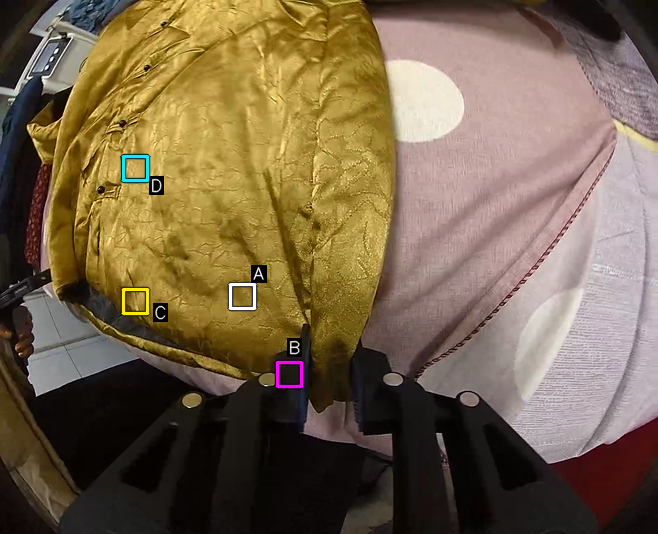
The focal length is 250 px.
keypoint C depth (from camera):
179 mm
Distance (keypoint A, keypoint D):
197 mm
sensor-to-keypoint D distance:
195 mm
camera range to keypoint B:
87 mm
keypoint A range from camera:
157 mm
